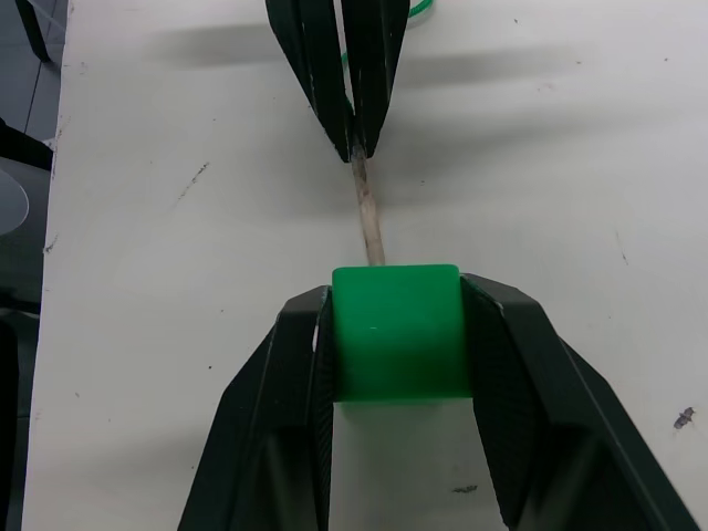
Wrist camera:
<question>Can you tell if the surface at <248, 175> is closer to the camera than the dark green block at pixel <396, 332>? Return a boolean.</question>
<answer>False</answer>
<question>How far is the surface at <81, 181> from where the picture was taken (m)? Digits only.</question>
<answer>0.134</answer>
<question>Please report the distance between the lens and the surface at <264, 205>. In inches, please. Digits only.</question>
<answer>5.2</answer>
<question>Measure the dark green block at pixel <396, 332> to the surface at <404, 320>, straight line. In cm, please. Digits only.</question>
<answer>0.3</answer>
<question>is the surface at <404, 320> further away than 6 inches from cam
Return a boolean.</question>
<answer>False</answer>
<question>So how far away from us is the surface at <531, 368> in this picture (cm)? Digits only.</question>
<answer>6.3</answer>
